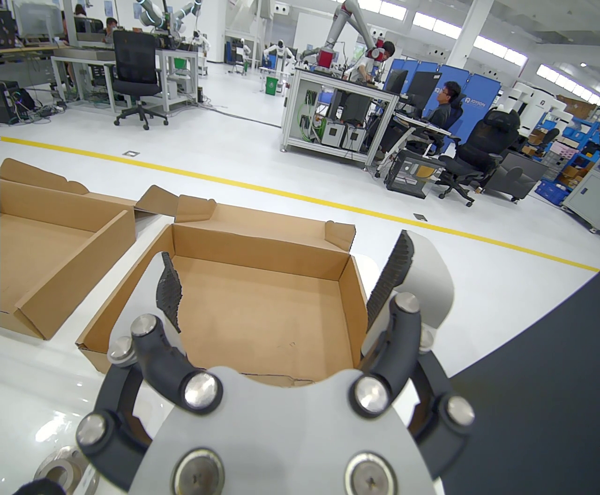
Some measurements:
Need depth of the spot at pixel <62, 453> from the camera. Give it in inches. 7.4 inches
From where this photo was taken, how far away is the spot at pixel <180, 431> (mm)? 50 millimetres
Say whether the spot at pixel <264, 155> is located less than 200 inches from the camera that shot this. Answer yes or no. yes
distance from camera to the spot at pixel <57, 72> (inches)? 110.0 inches
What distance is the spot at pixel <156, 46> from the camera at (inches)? 108.5 inches
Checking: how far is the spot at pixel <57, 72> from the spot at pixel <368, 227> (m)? 4.480 metres
